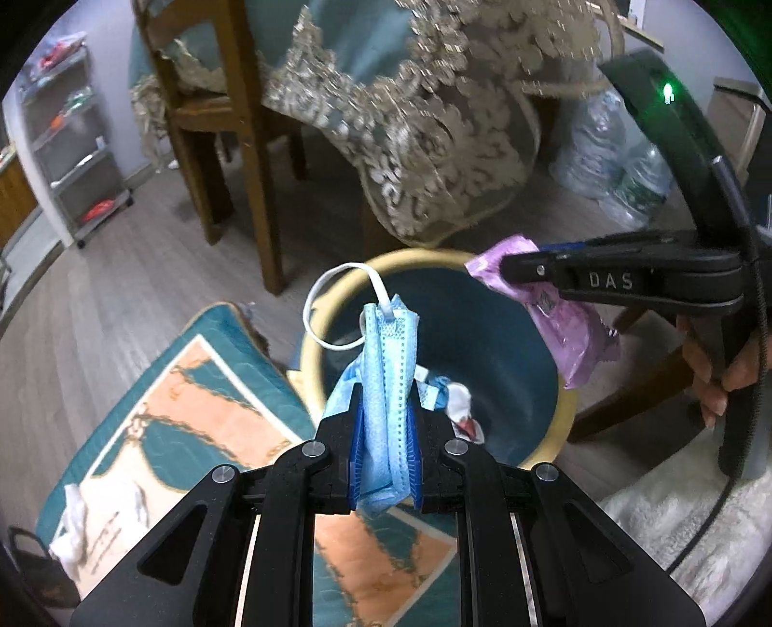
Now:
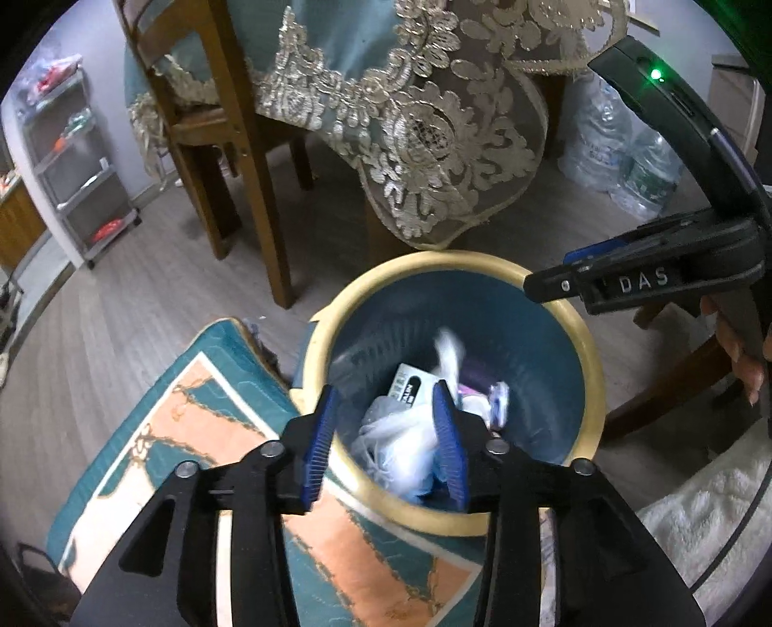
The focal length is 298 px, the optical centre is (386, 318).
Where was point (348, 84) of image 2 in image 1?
[357, 88]
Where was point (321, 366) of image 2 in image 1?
[317, 351]
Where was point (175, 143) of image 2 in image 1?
[176, 127]
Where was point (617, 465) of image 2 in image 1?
[590, 461]
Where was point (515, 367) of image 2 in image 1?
[494, 363]
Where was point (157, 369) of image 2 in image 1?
[146, 350]
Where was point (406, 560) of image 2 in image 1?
[392, 533]
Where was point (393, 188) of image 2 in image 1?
[391, 189]
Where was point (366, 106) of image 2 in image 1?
[373, 111]
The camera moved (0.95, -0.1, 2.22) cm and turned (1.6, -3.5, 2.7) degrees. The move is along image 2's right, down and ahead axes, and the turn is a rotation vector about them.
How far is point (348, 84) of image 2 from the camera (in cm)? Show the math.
Match in image 1: (357, 88)
Lens distortion: too large to triangulate
Depth by eye ≈ 19.5 cm
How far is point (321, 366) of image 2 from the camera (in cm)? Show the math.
Match in image 1: (317, 351)
Lens distortion: small
With the camera's turn undone = (317, 351) rotated by (-1.6, 3.5, -2.7) degrees = (338, 362)
Disparity in x = 338 - 321 = 17 px
Pixels from centre = 338 - 386 = -48 px
Depth = (focal length * move right - pixels from centre * move ahead) / disparity = (298 * 0.95 - (-48) * 2.22) / 17 = (283.1 - (-106.56)) / 17 = 389.66 / 17 = 22.9 cm
